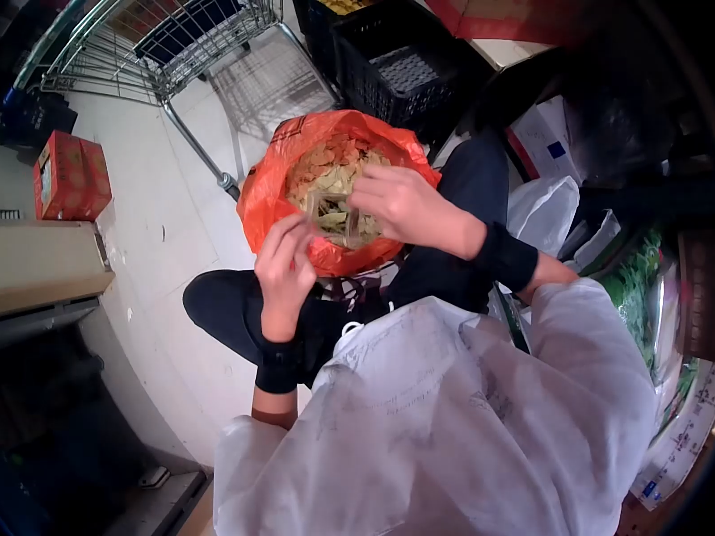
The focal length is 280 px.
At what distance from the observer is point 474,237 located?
1.041ft

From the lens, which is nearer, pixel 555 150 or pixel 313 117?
pixel 313 117

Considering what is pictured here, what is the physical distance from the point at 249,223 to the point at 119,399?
5.634 ft

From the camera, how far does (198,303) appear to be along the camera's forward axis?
0.502m

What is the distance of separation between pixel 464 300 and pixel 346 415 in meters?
0.330

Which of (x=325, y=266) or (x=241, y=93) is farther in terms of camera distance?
(x=241, y=93)

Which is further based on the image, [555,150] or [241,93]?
[241,93]

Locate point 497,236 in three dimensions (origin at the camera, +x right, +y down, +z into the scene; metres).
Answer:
(0.188, -0.042, 0.331)

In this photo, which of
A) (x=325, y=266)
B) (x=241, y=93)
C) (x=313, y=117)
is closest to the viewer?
(x=313, y=117)

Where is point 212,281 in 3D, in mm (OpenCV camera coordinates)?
(-296, 27, 510)

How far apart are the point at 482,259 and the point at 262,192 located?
453 millimetres

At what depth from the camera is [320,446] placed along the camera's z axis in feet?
0.860

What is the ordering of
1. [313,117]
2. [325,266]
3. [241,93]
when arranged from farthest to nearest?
[241,93], [325,266], [313,117]

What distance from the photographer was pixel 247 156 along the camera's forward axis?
106.1 cm

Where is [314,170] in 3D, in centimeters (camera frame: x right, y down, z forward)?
(-10.7, -25.1, 66.8)

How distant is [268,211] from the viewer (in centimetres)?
54.9

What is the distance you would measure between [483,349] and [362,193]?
0.245 metres

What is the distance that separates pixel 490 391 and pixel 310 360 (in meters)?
0.293

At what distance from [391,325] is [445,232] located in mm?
177

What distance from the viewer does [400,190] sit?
0.282 meters

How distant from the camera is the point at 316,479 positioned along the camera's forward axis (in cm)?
21.3

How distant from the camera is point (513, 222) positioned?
0.590 metres

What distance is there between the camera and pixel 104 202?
1.014m
